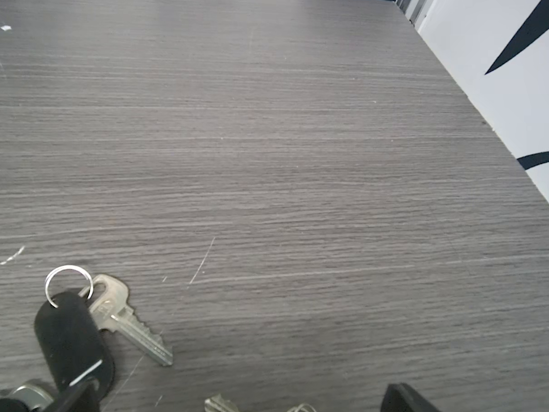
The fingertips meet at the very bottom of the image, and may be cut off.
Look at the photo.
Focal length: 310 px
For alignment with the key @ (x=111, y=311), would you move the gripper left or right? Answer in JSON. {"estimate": "left"}
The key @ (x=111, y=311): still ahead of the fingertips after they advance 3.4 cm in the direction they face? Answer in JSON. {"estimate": true}
